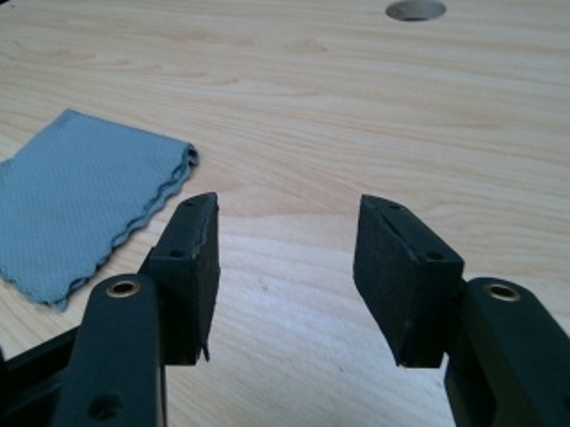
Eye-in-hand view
A string stretched from the surface at (246, 298) to the surface at (38, 161) would measure 0.183 m.
A string stretched from the surface at (554, 262) to the surface at (385, 152) would measure 0.095 m.
A string stretched from the surface at (243, 319) to the surface at (161, 136) would measure 0.140 m.
Looking through the camera, the surface at (264, 50) is about 0.324 m away.
